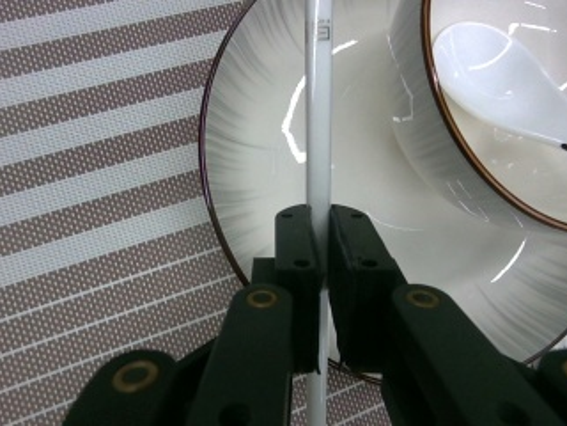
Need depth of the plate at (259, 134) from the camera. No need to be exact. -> ~159 millimetres
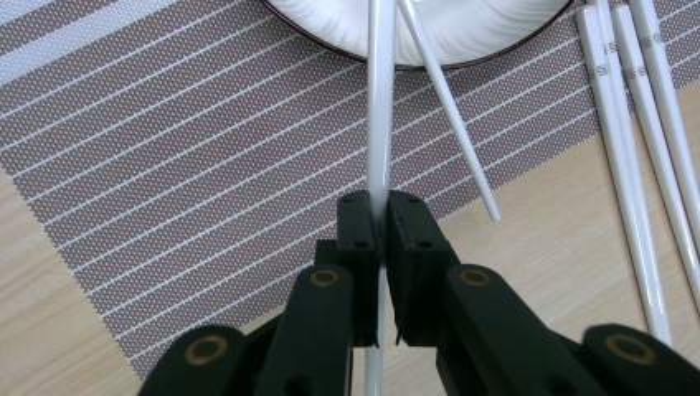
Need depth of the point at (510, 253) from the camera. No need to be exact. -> ~193 millimetres
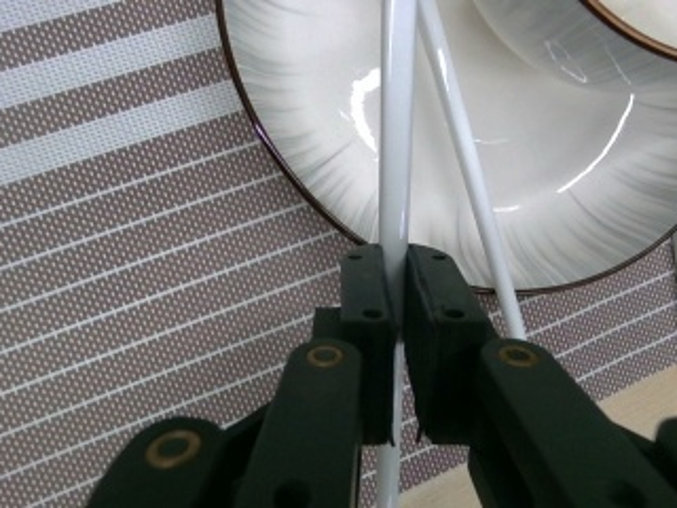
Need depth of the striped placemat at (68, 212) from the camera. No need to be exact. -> ~154 millimetres
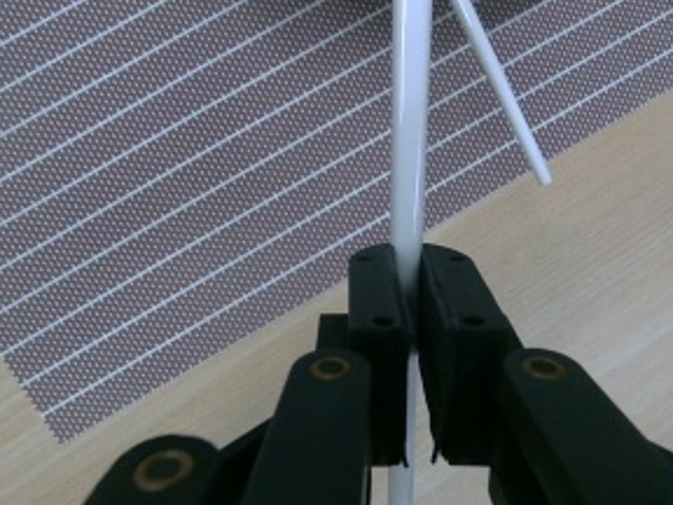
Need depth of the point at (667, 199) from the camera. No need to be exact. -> ~187 millimetres
